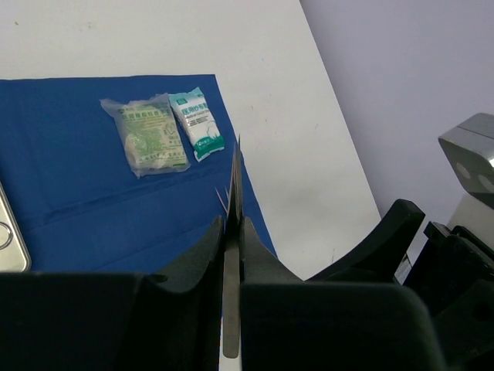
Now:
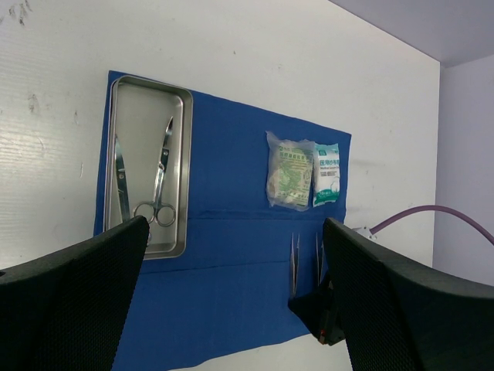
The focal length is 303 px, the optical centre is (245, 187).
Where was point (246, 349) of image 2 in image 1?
hidden
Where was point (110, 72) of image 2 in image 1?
out of view
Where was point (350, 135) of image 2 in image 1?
[213, 76]
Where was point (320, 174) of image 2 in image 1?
[189, 124]
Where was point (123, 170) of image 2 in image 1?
out of view
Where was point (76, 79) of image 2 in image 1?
out of view
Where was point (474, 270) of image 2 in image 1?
[403, 163]
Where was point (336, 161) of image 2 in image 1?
[203, 105]
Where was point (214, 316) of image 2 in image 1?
hidden
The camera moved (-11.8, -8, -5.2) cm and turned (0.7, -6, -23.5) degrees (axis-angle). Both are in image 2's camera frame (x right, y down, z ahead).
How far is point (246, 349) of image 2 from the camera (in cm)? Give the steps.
Match in image 1: hidden, so can't triangulate
Depth ≈ 44.9 cm
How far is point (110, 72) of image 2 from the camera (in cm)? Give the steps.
Match in image 1: out of view, so can't triangulate
Depth ≈ 33.7 cm
